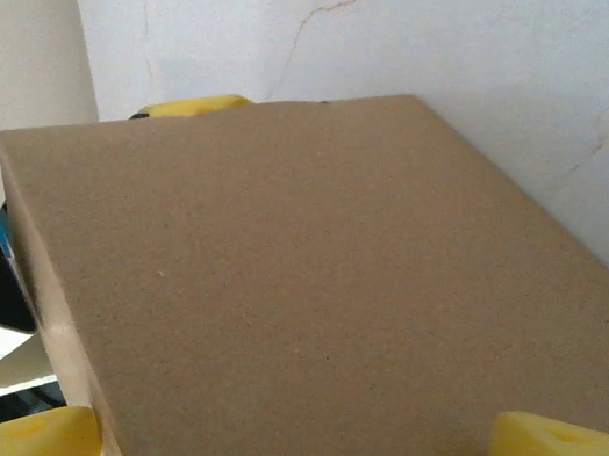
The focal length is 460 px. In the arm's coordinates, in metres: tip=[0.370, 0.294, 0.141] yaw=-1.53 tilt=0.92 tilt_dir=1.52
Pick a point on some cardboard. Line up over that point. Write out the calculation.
Cardboard: pixel (298, 301)
Where the gripper would land: (293, 429)
Offset right in the image ≈ -0.016 m
Offset up in the image ≈ 0.019 m
Image right, in the arm's axes = (cos(yaw), sin(yaw)) = (cos(-1.53), sin(-1.53)) = (0.041, -0.999)
Image up, in the arm's axes = (-sin(yaw), cos(yaw)) = (0.999, 0.041)
Move = offset right * image right + offset up * image up = -0.016 * (0.041, -0.999) + 0.019 * (0.999, 0.041) = (0.018, 0.017) m
Target = tip + move = (0.370, 0.294) + (0.018, 0.017) = (0.388, 0.311) m
Length of the move = sqrt(0.018^2 + 0.017^2) = 0.025 m
Lined up before moving (within 0.02 m)? 0.025 >= 0.02, so no
